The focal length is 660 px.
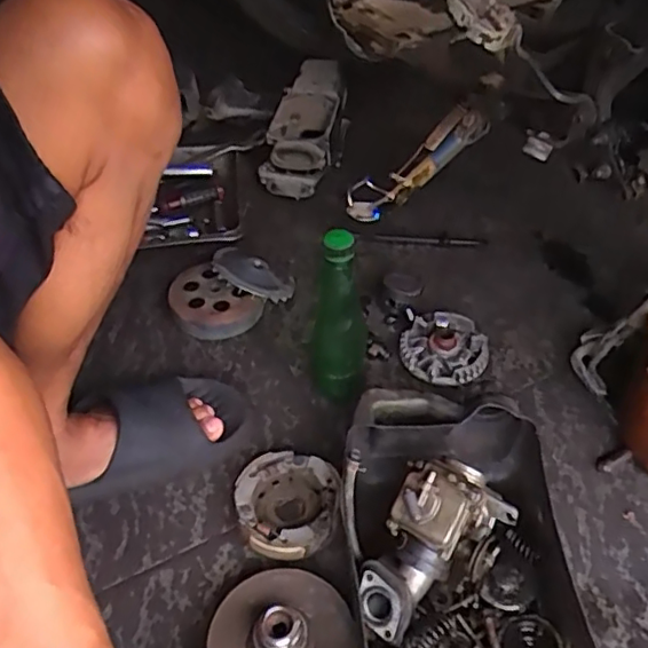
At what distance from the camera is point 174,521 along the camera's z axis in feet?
2.154

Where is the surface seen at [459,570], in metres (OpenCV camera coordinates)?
(0.121, 0.219, 0.588)

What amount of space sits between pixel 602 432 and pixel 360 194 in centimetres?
42.1

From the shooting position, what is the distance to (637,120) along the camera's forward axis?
0.750 meters

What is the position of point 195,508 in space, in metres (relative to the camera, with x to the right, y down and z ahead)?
(-0.129, 0.185, 0.664)

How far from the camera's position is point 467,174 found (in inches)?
40.36

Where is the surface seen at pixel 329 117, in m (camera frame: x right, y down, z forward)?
(0.009, -0.351, 1.124)

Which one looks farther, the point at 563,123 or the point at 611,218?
the point at 611,218

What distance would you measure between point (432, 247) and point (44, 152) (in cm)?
63.1

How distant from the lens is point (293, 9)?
1.469 metres

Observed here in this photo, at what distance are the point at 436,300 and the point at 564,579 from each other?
41.0cm

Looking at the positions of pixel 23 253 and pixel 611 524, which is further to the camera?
pixel 611 524

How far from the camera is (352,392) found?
0.720m

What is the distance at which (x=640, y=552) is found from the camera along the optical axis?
2.035ft

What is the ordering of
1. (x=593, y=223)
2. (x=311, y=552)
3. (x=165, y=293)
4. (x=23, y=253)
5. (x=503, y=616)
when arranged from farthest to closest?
(x=593, y=223)
(x=165, y=293)
(x=311, y=552)
(x=503, y=616)
(x=23, y=253)

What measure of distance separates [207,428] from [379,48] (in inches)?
23.52

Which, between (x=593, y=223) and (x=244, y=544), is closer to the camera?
(x=244, y=544)

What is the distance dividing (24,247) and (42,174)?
53 millimetres

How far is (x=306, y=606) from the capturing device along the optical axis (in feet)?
1.867

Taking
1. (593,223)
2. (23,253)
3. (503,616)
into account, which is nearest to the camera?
(23,253)

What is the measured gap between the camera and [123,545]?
0.641 meters

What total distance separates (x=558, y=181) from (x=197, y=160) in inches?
22.20

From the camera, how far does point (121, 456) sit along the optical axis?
67.1 centimetres
